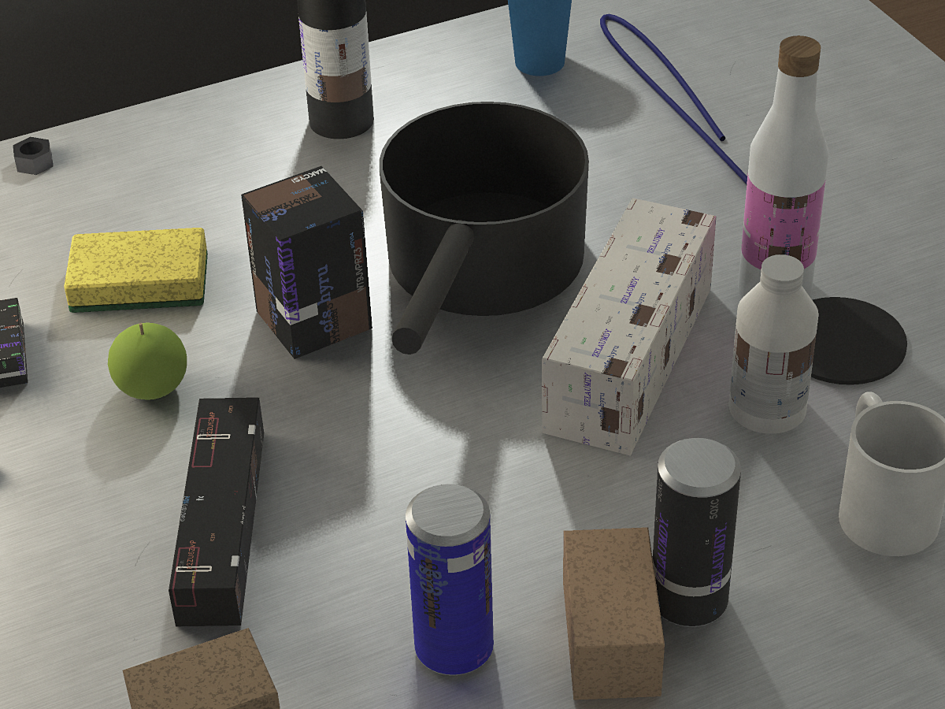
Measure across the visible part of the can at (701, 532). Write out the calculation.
Real size ≈ 5.1 cm
Endpoints: (655, 529), (734, 535)
Size in the image = √((734 − 655)² + (535 − 529)²) = 79 px
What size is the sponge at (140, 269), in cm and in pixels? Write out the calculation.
Real size ≈ 11.4 cm
Endpoints: (66, 273), (206, 266)
Size in the image = √((206 − 66)² + (273 − 266)²) = 140 px
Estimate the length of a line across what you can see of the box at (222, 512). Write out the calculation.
Real size ≈ 5.0 cm
Endpoints: (182, 507), (253, 516)
Size in the image = √((253 − 182)² + (516 − 507)²) = 72 px
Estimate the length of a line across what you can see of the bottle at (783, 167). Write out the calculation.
Real size ≈ 5.8 cm
Endpoints: (749, 164), (826, 171)
Size in the image = √((826 − 749)² + (171 − 164)²) = 77 px
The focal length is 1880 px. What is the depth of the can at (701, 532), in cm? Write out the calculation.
Depth = focal length × real size ÷ size in the image = 1880 × 5.1 ÷ 79 = 121.4 cm
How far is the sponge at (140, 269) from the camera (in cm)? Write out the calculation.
Depth = focal length × real size ÷ size in the image = 1880 × 11.4 ÷ 140 = 153.1 cm
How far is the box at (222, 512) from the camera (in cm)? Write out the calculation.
Depth = focal length × real size ÷ size in the image = 1880 × 5.0 ÷ 72 = 130.6 cm
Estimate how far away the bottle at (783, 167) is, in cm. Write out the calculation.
Depth = focal length × real size ÷ size in the image = 1880 × 5.8 ÷ 77 = 141.6 cm
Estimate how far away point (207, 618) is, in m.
1.277
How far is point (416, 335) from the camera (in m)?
1.320
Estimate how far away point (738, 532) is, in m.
1.336
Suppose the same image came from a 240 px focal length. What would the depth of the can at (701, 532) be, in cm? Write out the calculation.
Depth = focal length × real size ÷ size in the image = 240 × 5.1 ÷ 79 = 15.5 cm
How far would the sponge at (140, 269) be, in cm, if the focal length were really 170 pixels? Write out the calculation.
Depth = focal length × real size ÷ size in the image = 170 × 11.4 ÷ 140 = 13.8 cm
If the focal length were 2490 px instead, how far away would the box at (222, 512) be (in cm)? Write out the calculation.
Depth = focal length × real size ÷ size in the image = 2490 × 5.0 ÷ 72 = 172.9 cm
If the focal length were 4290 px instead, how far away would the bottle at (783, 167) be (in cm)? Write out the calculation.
Depth = focal length × real size ÷ size in the image = 4290 × 5.8 ÷ 77 = 323.1 cm
